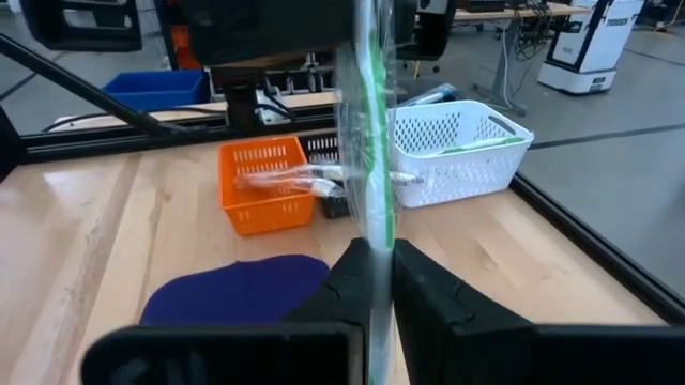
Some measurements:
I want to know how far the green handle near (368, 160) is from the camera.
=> 10.2 cm
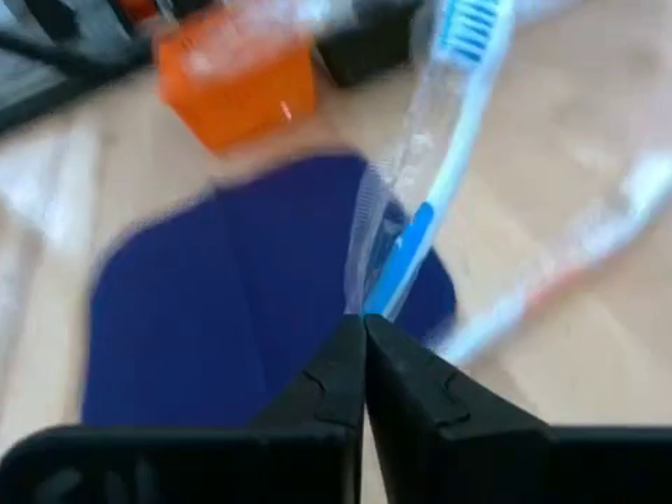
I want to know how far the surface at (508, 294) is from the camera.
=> 19.5 cm
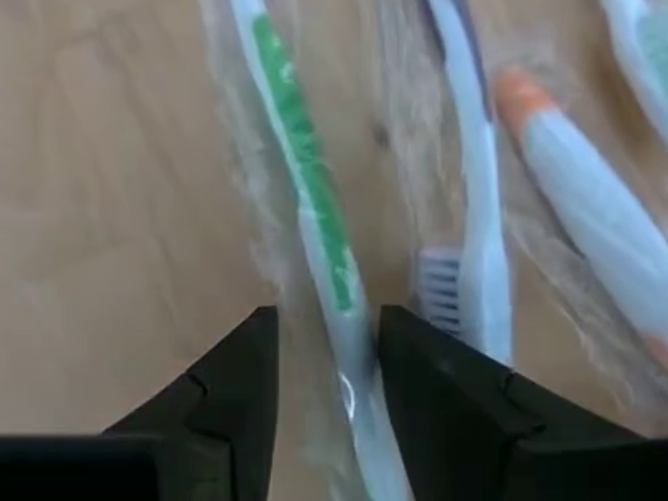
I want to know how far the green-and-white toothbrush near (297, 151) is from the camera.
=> 11.0 cm
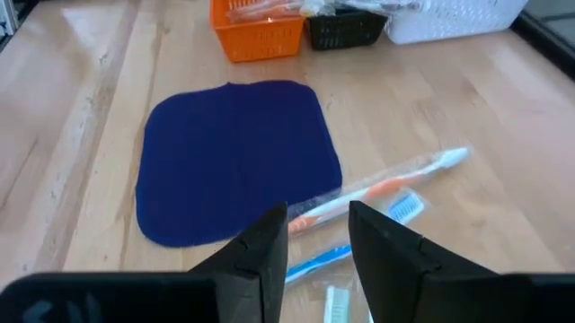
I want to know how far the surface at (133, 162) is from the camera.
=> 28.6 cm
